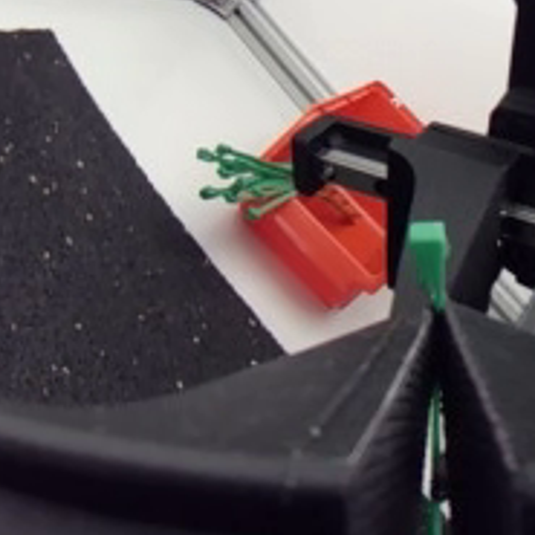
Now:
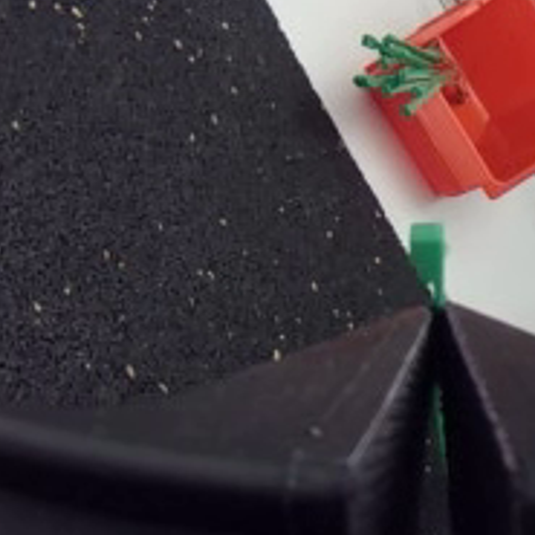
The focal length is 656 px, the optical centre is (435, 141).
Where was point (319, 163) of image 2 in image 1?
[182, 278]
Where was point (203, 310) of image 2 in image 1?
[58, 401]
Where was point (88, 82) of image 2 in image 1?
out of view
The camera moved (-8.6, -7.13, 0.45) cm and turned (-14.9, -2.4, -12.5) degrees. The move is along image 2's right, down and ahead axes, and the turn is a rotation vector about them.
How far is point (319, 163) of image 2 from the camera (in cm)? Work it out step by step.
Match in image 1: (182, 278)
Lens distortion: too large to triangulate
Depth by eye ≈ 44.1 cm
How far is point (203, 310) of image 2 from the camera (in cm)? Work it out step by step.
Match in image 1: (58, 401)
Lens distortion: too large to triangulate
Depth by eye ≈ 31.0 cm
